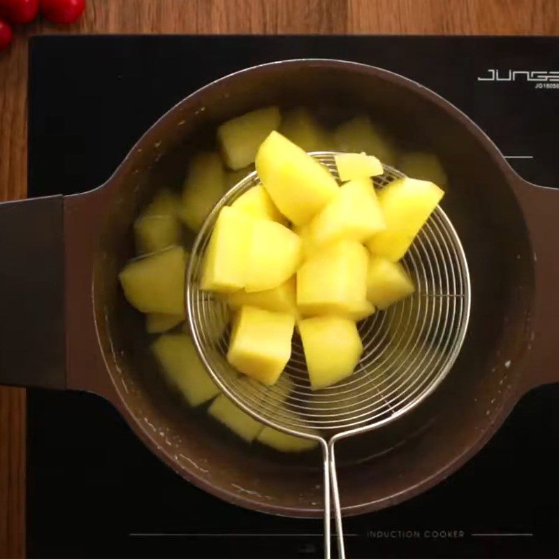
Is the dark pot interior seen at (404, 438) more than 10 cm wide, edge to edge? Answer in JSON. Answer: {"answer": true}
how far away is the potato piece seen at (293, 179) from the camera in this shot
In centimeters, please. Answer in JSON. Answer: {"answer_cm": 52.2}
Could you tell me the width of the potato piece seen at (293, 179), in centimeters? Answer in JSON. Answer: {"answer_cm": 2.8}
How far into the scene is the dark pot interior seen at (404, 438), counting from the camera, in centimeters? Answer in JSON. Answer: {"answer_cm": 56.7}
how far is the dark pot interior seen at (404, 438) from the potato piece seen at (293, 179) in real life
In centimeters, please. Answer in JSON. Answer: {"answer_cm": 14.8}
